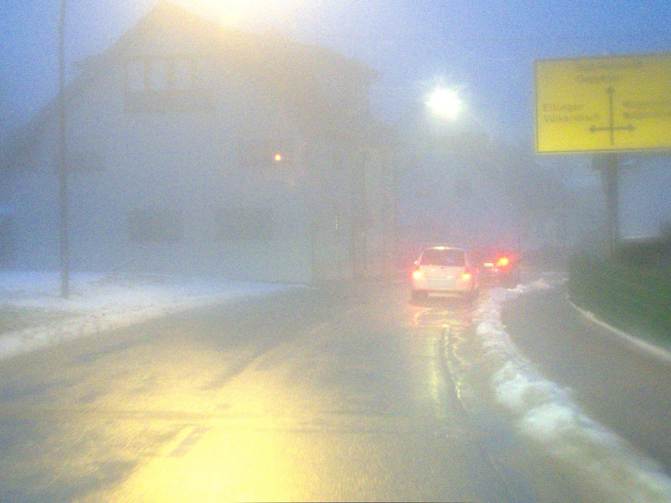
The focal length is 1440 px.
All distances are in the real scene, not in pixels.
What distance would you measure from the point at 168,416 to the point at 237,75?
1585 inches

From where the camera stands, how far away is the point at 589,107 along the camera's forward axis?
2504 centimetres

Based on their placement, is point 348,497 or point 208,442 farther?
point 208,442

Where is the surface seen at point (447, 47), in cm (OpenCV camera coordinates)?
(197, -357, 2527)

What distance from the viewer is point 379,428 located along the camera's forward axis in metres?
11.5

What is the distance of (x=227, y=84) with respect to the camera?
168 feet

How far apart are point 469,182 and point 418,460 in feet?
53.2

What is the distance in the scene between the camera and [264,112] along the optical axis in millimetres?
51082

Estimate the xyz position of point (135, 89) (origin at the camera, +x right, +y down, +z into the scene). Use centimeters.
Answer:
(-730, -589, 5244)

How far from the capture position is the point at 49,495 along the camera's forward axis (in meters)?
8.41

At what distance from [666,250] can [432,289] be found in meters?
11.5

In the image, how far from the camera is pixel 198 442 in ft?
34.2

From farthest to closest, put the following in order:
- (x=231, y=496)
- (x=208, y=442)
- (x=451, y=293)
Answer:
(x=451, y=293), (x=208, y=442), (x=231, y=496)

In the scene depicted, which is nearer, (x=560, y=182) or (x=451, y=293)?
(x=560, y=182)

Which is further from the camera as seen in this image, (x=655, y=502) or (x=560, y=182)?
(x=560, y=182)

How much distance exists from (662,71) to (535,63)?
219cm

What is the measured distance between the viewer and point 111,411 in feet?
39.2

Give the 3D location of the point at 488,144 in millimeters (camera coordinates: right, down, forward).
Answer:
(2721, -1883, 25455)

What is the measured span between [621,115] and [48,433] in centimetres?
1636

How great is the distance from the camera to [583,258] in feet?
82.6

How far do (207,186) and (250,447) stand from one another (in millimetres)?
41666

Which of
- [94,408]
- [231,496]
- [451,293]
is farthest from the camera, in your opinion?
[451,293]

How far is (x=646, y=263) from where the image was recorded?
25608 millimetres
